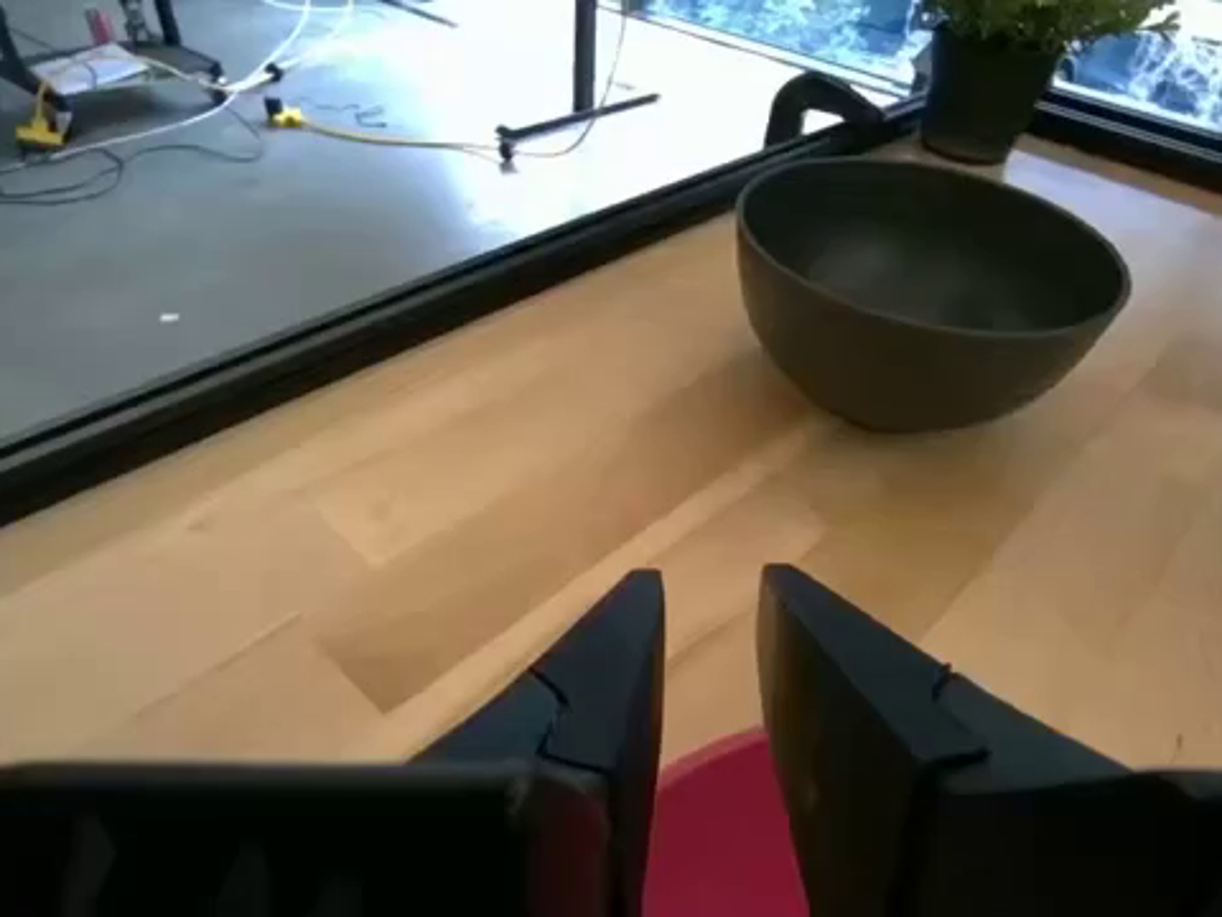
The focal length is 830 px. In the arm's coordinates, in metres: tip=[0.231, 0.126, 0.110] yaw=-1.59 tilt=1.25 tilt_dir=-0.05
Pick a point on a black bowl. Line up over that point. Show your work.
Black bowl: pixel (935, 289)
Spot straight below the gripper: below the picture
Error right in the picture: about 0.140 m
Error up in the picture: about 0.283 m
Picture right, in the arm's axes = (cos(yaw), sin(yaw)) = (cos(-1.59), sin(-1.59)) = (-0.019, -1.000)
Picture up, in the arm's axes = (-sin(yaw), cos(yaw)) = (1.000, -0.019)
Move = error right * picture right + error up * picture up = 0.140 * (-0.019, -1.000) + 0.283 * (1.000, -0.019) = (0.280, -0.145) m
Target = tip + move = (0.231, 0.126) + (0.280, -0.145) = (0.511, -0.019) m
Length of the move = sqrt(0.280^2 + (-0.145)^2) = 0.315 m
Lined up already (within 0.02 m)? 0.315 >= 0.02, so no
